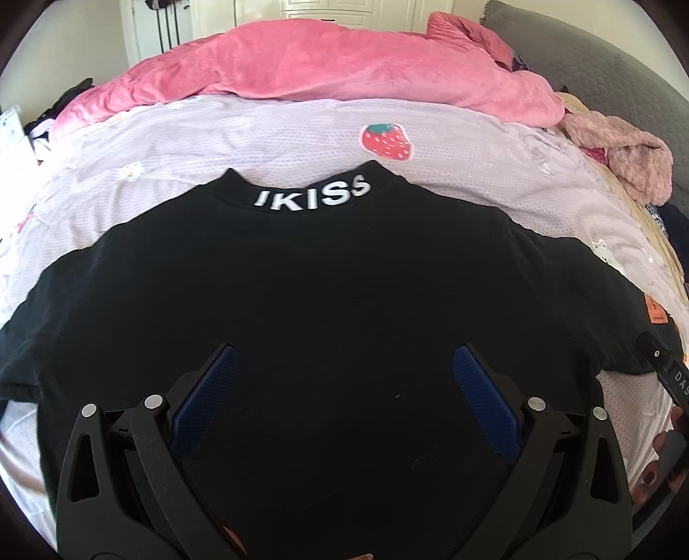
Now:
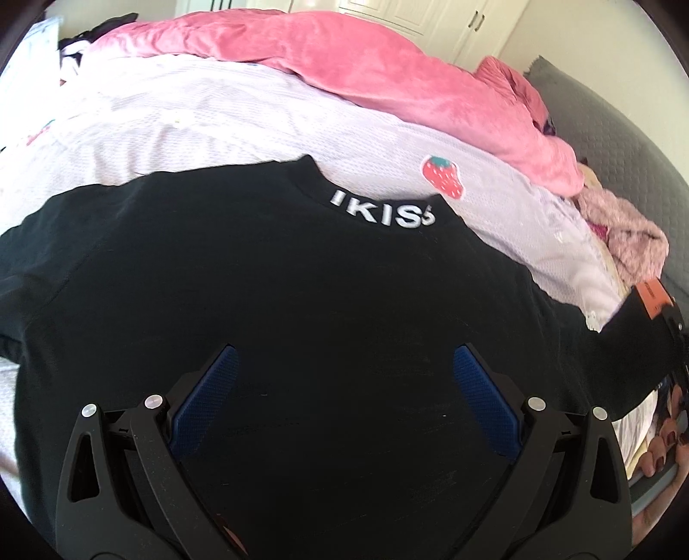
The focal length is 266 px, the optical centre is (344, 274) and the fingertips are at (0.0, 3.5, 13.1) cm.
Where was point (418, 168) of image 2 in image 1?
[357, 141]
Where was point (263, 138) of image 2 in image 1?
[198, 166]
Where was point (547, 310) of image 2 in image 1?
[532, 250]
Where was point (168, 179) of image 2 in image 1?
[122, 229]
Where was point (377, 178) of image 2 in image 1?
[311, 165]
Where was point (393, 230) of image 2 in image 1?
[323, 211]
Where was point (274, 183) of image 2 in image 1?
[204, 204]
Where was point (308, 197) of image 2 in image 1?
[236, 207]
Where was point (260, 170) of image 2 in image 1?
[189, 197]
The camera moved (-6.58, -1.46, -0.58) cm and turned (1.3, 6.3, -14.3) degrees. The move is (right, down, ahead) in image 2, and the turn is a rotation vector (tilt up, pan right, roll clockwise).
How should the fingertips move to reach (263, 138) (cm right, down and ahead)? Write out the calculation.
Same point in image 1: (198, 166)
Lens distortion: too large to triangulate
Estimated depth ≈ 22.7 cm
Right of the camera ≈ -7.9 cm
Down from the camera ≈ -13.2 cm
Offset = (right, down, depth) - fingertips = (-7.9, -13.2, 22.7) - (0.0, 3.5, 13.1) = (-7.9, -16.7, 9.6) cm
Would the fingertips close on that exact spot? no
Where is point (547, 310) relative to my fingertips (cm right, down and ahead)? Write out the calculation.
Same point in image 1: (532, 250)
Lens distortion: too large to triangulate
Estimated depth ≈ 20.8 cm
Right of the camera ≈ 20.4 cm
Down from the camera ≈ 3.7 cm
Offset = (right, down, depth) - fingertips = (20.4, 3.7, 20.8) - (0.0, 3.5, 13.1) = (20.4, 0.2, 7.7) cm
Would the fingertips close on that exact spot? no
